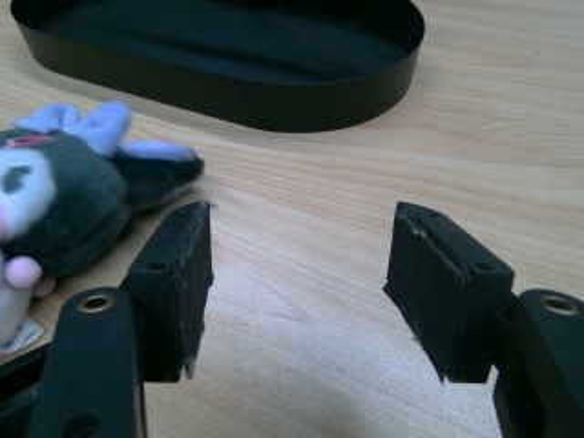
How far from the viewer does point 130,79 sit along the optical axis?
235 millimetres

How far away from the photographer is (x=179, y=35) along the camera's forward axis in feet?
0.96

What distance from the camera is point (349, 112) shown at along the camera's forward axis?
0.712ft

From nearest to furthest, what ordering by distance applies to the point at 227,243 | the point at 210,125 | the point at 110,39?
1. the point at 227,243
2. the point at 210,125
3. the point at 110,39

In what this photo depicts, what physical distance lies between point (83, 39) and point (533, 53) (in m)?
0.33

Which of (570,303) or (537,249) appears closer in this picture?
(570,303)

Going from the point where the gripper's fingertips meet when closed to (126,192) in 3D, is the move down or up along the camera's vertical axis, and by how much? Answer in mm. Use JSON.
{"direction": "up", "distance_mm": 19}

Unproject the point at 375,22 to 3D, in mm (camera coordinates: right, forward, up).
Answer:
(61, 295, 145)

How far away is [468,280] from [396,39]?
0.823 feet

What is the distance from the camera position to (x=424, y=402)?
0.433ft

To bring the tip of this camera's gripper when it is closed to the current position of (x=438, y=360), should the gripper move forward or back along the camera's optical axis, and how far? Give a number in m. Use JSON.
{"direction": "back", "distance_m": 0.029}

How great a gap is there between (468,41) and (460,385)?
9.98 inches

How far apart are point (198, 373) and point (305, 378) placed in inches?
1.47

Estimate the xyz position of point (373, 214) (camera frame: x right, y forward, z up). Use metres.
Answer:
(0.037, 0.184, 0.002)

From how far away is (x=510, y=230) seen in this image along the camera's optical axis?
0.589ft

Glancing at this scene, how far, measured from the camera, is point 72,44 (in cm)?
23.6

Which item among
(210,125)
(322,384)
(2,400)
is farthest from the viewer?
(210,125)

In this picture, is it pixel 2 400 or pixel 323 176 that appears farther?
pixel 323 176

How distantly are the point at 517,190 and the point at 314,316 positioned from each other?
120mm

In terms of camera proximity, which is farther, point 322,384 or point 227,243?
point 227,243

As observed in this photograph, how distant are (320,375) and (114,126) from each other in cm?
12.3

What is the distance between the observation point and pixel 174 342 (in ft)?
0.24

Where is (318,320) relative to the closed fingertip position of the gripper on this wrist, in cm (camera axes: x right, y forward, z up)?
(0.8, 3.7, -3.0)

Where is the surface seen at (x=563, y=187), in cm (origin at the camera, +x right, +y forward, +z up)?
(13.0, 19.7, 1.5)

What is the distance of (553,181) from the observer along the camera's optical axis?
0.20 metres

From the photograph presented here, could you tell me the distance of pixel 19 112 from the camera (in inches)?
9.23

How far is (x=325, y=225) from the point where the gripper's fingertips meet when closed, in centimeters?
6.8
